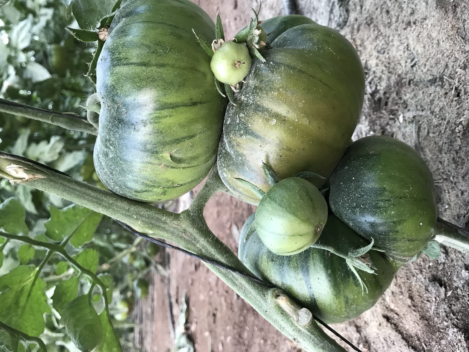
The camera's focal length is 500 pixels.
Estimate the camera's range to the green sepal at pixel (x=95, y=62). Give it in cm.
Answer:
24.9 centimeters
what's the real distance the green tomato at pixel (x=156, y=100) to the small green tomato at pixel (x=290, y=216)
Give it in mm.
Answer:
79 millimeters
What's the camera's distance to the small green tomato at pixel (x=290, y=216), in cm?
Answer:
19.9 centimeters
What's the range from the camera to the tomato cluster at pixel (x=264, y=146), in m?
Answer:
0.223 meters
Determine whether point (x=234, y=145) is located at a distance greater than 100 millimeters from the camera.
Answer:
Yep
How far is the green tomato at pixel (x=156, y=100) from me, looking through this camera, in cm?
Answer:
22.1 centimeters
